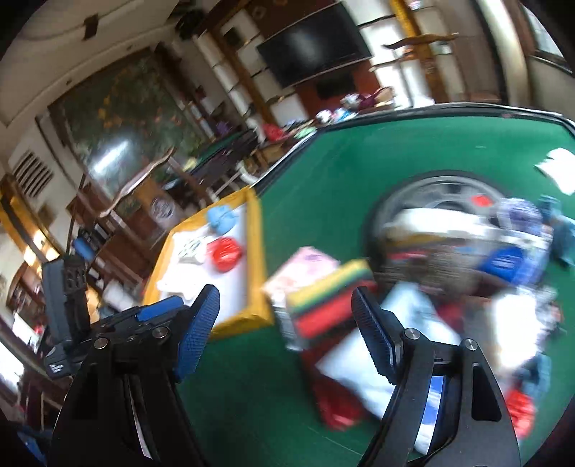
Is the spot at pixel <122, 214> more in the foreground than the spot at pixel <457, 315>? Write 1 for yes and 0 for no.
0

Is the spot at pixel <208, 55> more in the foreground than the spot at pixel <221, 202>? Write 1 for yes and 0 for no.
0

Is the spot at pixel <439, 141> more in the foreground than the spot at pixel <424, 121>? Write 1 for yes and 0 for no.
1

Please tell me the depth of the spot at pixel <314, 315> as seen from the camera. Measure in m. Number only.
0.195

